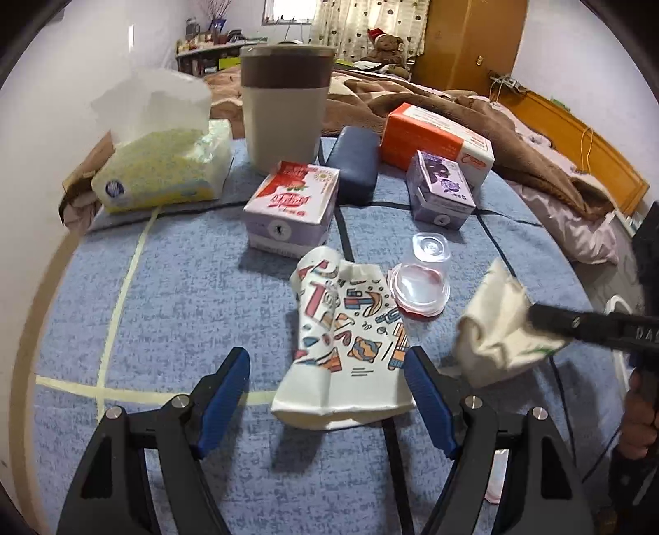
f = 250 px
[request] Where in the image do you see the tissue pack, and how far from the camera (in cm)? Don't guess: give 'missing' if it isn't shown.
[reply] column 165, row 165, 16 cm
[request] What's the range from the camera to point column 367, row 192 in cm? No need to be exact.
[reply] The depth is 21 cm.
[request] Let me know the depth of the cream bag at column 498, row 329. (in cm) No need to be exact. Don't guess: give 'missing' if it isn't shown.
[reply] Approximately 11 cm.
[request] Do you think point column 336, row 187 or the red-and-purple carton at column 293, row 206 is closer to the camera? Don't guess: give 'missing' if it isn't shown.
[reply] That's the red-and-purple carton at column 293, row 206.
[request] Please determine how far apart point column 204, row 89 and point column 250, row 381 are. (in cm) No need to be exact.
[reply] The distance is about 22 cm.
